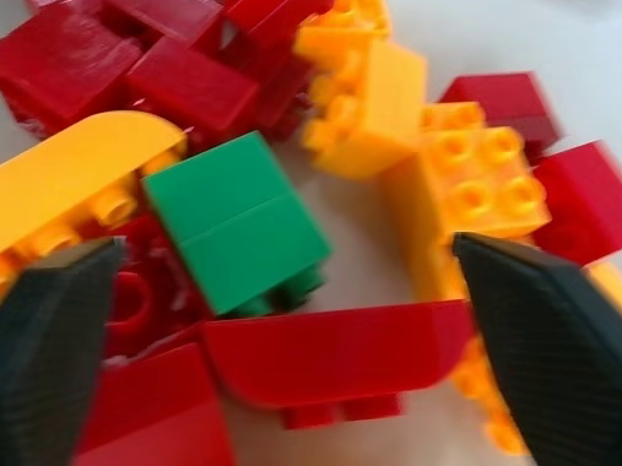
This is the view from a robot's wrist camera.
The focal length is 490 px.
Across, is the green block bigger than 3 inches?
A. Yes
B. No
B. No
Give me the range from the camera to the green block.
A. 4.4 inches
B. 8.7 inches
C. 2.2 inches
A. 4.4 inches
